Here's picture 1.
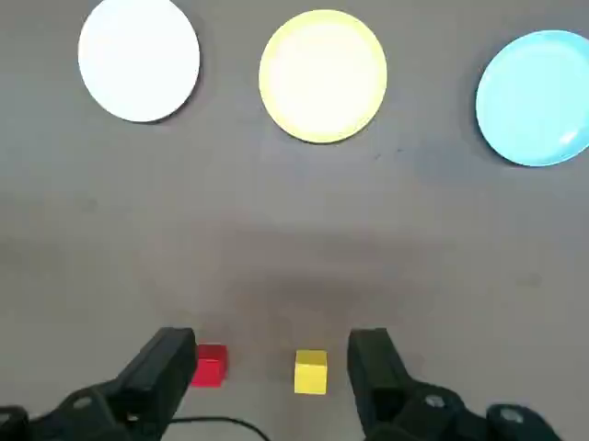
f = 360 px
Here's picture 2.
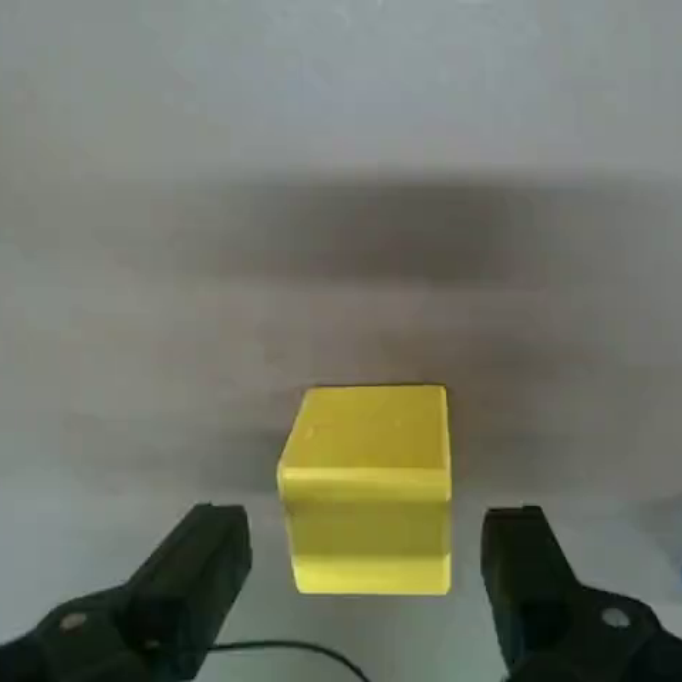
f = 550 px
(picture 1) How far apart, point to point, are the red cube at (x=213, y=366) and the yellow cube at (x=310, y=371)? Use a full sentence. distance from the red cube at (x=213, y=366) to the yellow cube at (x=310, y=371) is roughly 5.9 inches
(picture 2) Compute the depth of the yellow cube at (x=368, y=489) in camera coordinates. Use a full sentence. Measured from the camera, the yellow cube at (x=368, y=489) is 6.0 inches away.
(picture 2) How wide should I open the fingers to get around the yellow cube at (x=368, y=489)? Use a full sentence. To grasp the yellow cube at (x=368, y=489), the gripper must open about 1.9 inches.
